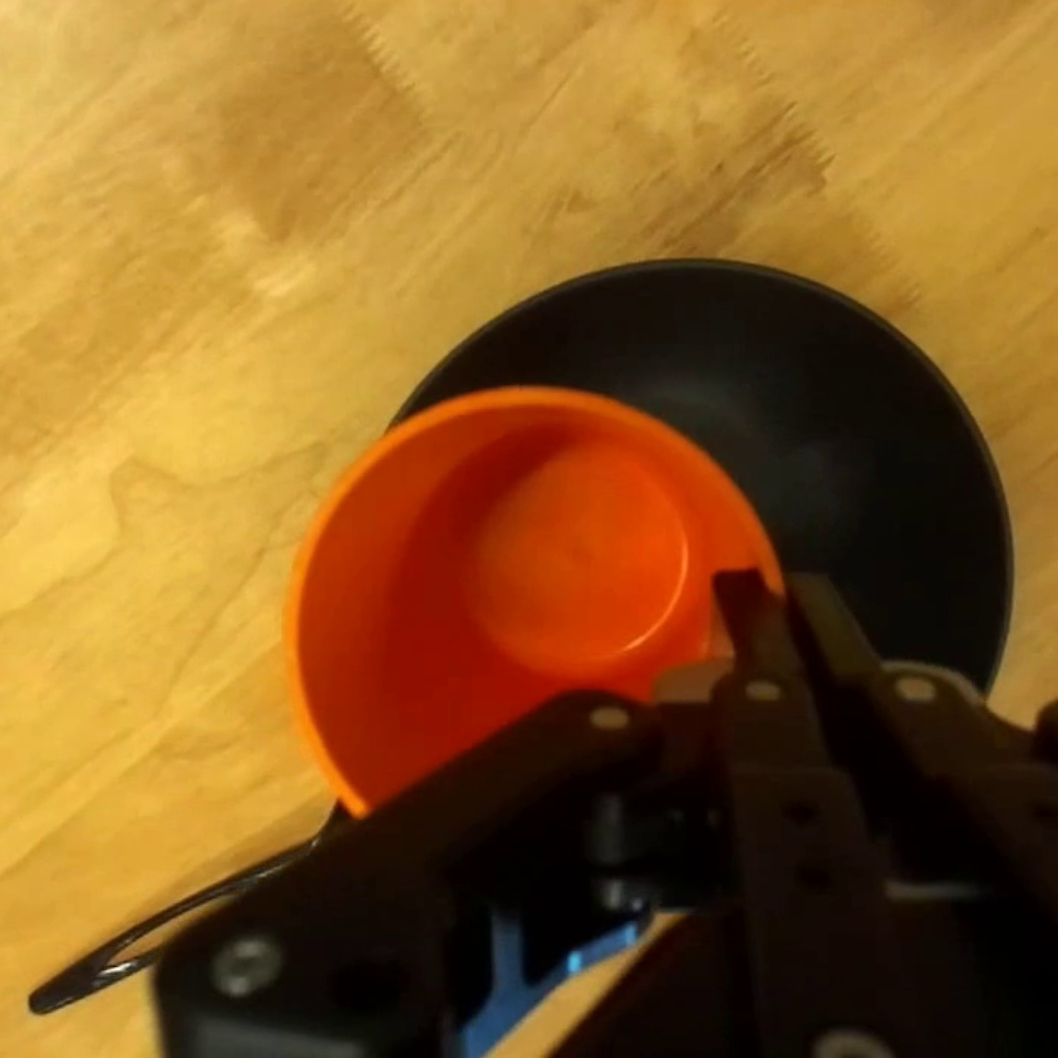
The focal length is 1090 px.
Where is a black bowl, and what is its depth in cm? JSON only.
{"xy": [722, 345], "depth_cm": 30.3}
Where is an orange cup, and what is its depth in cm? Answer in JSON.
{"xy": [524, 534], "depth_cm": 23.0}
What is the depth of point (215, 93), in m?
0.304
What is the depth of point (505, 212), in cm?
31.5
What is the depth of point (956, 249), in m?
0.325
